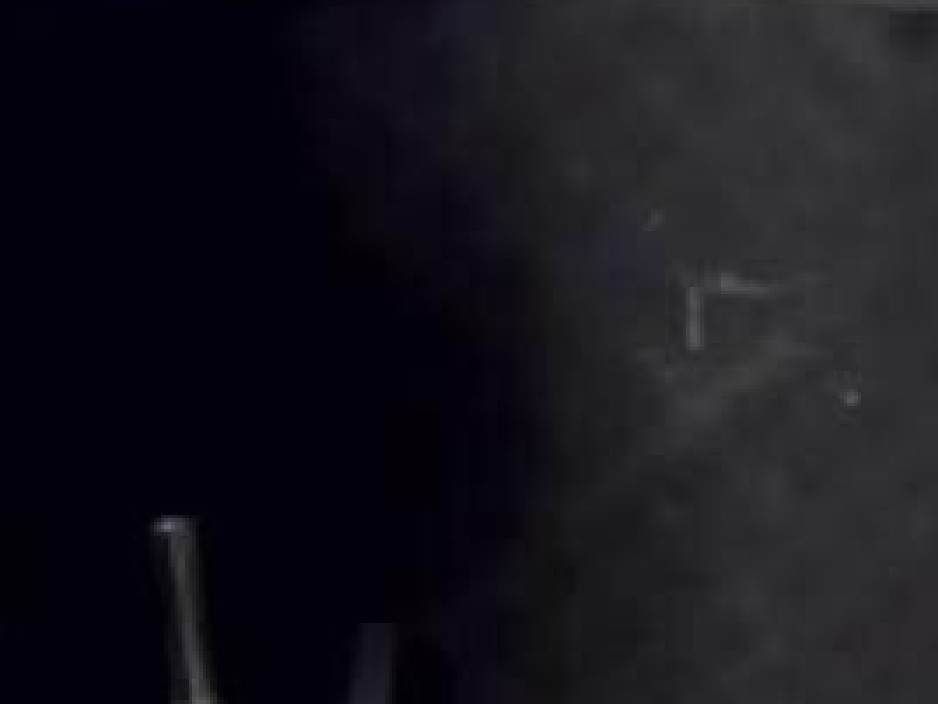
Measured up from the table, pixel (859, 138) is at 0 centimeters.
